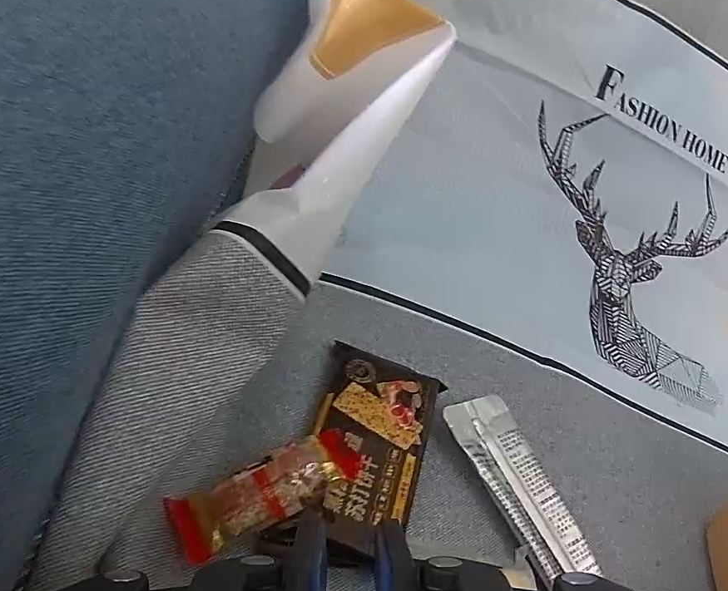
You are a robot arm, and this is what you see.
> For this image, determine the depth of the point at (141, 69). Report lengths in cm.
16.5
> Estimate how far from the lens the point at (166, 259) is. Report lengths in cm.
18.8
> Please tell me the depth of the point at (117, 411) as seen from the camera. Report lengths in cm.
16.9
> What's nearer the camera in this picture, the point at (516, 84) or the point at (436, 354)?
point at (436, 354)
> Looking at this photo, what's the depth of the point at (664, 130)? Report lengths in cm.
42.1
> Tell me how far into the scene the point at (107, 271) sits, measured from the camera. Report lengths in cm.
14.9
